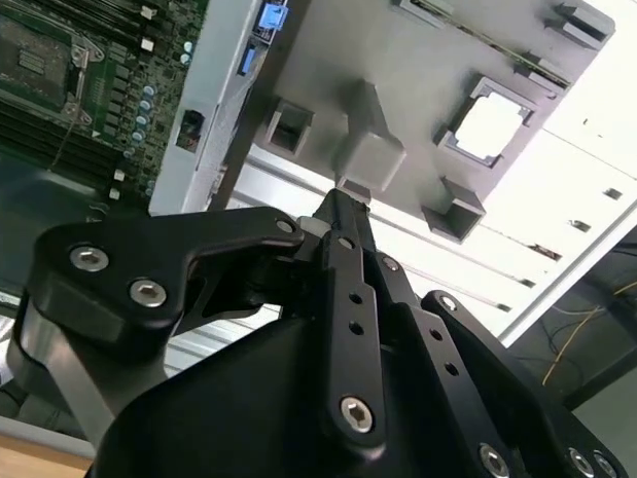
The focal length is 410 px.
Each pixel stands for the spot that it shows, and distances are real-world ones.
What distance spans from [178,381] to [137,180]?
34.2 cm

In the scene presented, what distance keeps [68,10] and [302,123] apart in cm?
19.0

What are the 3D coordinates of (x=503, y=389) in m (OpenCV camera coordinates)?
(0.044, 0.035, 0.096)

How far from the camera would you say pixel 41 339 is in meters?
0.072

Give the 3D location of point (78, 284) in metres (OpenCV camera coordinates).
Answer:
(-0.039, 0.007, 0.065)

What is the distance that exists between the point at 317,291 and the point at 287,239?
17 millimetres

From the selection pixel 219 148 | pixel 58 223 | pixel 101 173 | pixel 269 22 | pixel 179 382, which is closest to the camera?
pixel 179 382

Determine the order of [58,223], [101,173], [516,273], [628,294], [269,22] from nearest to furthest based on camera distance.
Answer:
1. [269,22]
2. [58,223]
3. [101,173]
4. [516,273]
5. [628,294]

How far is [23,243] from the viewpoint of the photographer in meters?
0.290

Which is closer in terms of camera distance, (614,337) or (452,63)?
(452,63)

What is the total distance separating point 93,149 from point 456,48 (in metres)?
0.314

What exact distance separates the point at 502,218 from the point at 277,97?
243 mm

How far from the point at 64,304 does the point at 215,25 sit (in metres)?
0.136

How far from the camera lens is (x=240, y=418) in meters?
0.062

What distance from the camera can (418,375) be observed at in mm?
84

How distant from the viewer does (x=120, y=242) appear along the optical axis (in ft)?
0.258

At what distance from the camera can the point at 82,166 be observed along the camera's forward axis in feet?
1.183

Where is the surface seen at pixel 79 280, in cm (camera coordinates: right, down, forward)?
(-3.9, 0.7, 6.6)

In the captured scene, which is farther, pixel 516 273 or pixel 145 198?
pixel 516 273

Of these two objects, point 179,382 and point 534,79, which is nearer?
point 179,382

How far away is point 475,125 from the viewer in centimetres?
32.8

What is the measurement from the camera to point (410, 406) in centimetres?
8.0

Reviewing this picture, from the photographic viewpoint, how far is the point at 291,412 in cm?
6.7
